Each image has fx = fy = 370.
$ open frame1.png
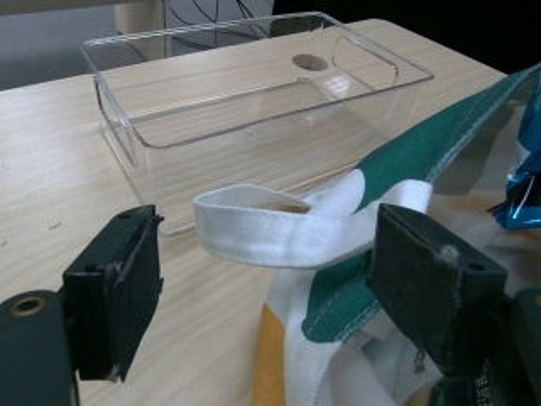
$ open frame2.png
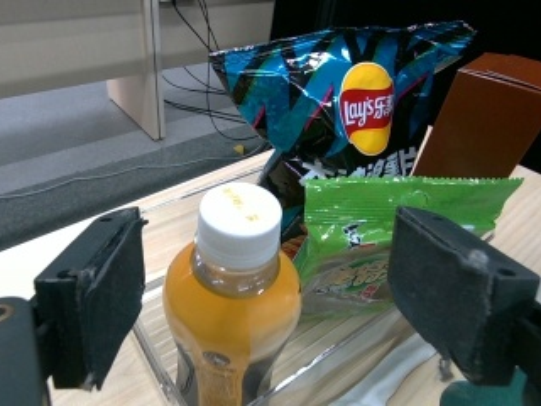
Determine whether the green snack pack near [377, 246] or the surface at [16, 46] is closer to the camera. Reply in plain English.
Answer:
Between the green snack pack near [377, 246] and the surface at [16, 46], the one closer to the camera is the green snack pack near [377, 246].
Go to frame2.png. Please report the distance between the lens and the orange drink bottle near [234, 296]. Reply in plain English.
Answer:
The z-distance from the camera to the orange drink bottle near [234, 296] is 13 centimetres.
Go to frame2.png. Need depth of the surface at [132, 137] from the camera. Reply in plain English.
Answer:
The surface at [132, 137] sits 169 centimetres from the camera.
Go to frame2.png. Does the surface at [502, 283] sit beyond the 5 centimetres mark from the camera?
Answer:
Yes.
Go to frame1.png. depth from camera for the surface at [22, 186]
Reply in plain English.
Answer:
From the lens, the surface at [22, 186] is about 26 centimetres away.
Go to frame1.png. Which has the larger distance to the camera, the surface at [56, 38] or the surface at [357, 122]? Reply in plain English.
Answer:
Between the surface at [56, 38] and the surface at [357, 122], the one lying at greater depth is the surface at [56, 38].
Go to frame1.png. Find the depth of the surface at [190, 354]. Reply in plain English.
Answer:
The camera's distance to the surface at [190, 354] comes out to 20 centimetres.
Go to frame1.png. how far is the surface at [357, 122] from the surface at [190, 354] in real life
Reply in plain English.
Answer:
The direct distance between the surface at [190, 354] and the surface at [357, 122] works out to 21 centimetres.
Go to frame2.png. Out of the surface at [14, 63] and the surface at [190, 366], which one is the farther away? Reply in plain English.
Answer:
Between the surface at [14, 63] and the surface at [190, 366], the object deeper in the scene is the surface at [14, 63].
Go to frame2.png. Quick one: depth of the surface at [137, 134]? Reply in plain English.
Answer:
Looking through the camera, the surface at [137, 134] is about 171 centimetres away.
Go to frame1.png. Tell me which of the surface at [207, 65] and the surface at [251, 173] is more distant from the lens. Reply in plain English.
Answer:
Between the surface at [207, 65] and the surface at [251, 173], the more distant from the lens is the surface at [207, 65].
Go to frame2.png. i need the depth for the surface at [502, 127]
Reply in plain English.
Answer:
The surface at [502, 127] sits 21 centimetres from the camera.
